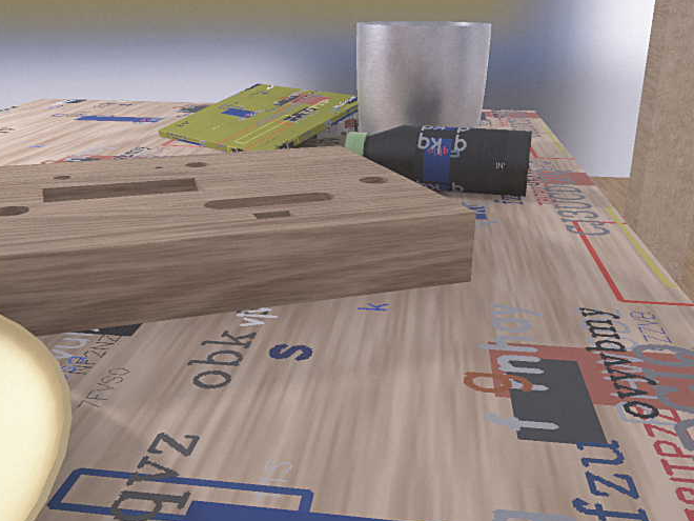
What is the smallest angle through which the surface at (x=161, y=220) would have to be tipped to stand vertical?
90 degrees

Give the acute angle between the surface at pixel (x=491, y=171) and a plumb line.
5 degrees

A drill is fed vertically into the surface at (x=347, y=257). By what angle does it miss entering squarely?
90 degrees

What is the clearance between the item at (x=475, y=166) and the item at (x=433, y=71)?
5 centimeters

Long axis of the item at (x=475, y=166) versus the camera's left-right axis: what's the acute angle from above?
14 degrees

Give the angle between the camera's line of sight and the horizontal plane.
19 degrees

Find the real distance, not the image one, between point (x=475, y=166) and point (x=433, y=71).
12 centimeters

